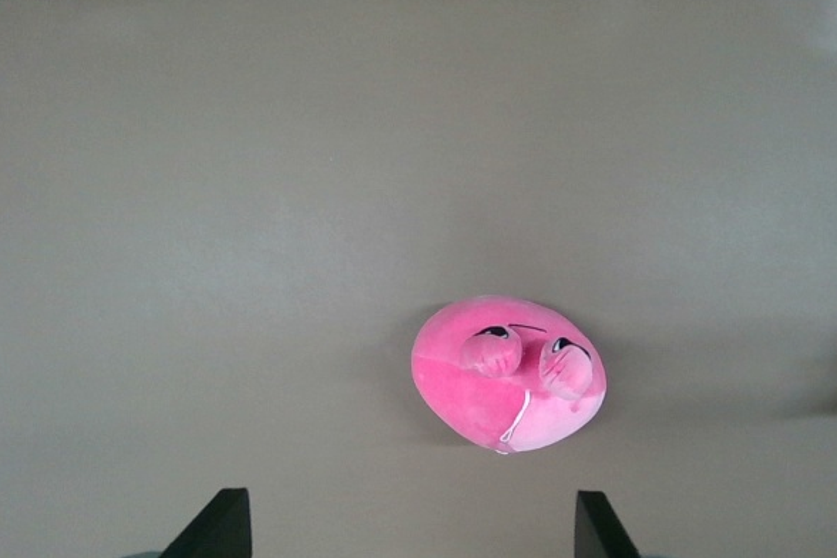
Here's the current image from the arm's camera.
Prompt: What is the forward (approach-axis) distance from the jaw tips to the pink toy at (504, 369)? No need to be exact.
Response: Around 27 centimeters to go.

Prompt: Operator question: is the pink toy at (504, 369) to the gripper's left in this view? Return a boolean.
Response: False

